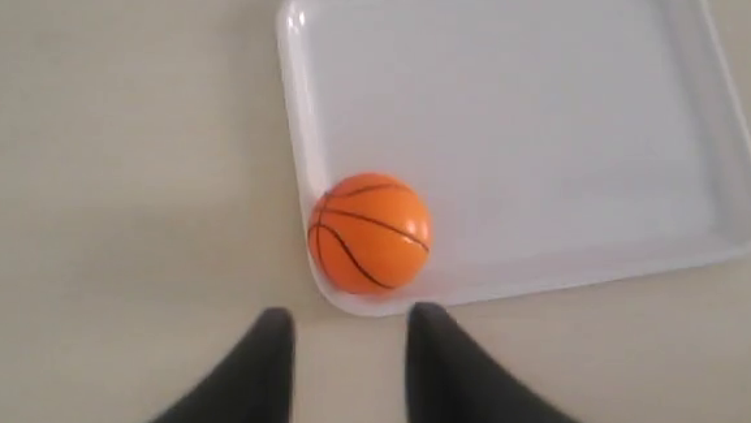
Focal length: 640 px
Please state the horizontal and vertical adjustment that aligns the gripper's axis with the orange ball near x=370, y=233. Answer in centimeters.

0.7 to the right; 3.6 down

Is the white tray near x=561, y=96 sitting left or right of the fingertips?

right

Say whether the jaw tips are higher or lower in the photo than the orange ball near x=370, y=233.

Lower

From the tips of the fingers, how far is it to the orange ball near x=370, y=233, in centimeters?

16.3

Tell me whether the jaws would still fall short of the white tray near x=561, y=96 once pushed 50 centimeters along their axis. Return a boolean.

False

